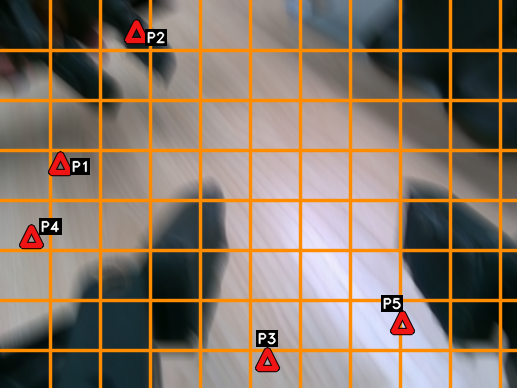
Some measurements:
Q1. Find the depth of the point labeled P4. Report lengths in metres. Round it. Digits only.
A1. 0.27

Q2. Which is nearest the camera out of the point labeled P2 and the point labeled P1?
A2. point labeled P2

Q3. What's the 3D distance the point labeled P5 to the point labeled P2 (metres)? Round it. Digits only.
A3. 0.25

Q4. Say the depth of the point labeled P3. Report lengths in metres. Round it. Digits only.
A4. 0.17

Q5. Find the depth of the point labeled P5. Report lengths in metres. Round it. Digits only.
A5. 0.17

